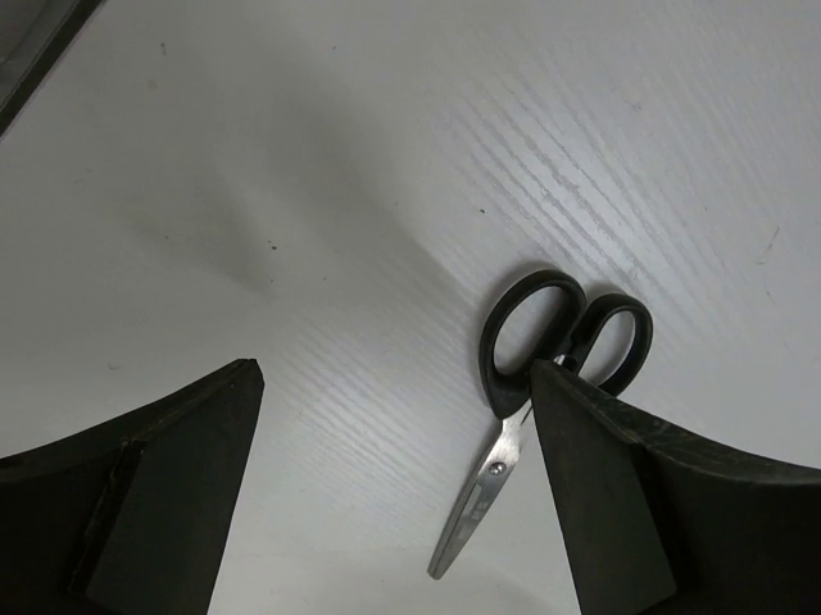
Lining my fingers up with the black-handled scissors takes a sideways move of 0.06 m right.
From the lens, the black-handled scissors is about 0.19 m away.
